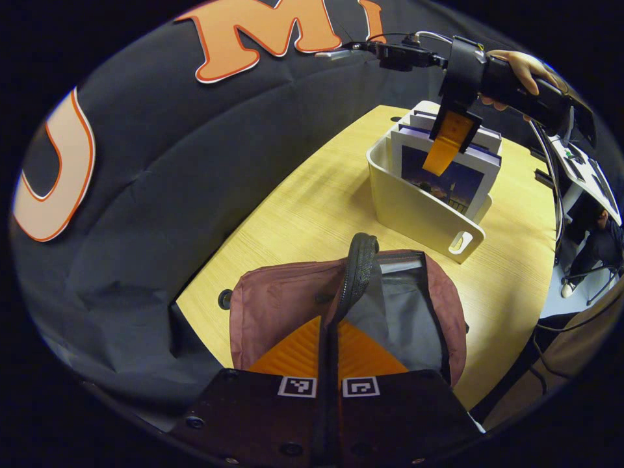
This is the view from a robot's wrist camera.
Relative to the camera, the maroon schoolbag at x=281, y=305 sits at a depth of 30.1 cm.
Relative to the camera, the wooden table at x=310, y=208 sits at a depth of 52.2 cm.
Relative to the camera, pixel x=346, y=239 sits at a depth of 45.0 cm.
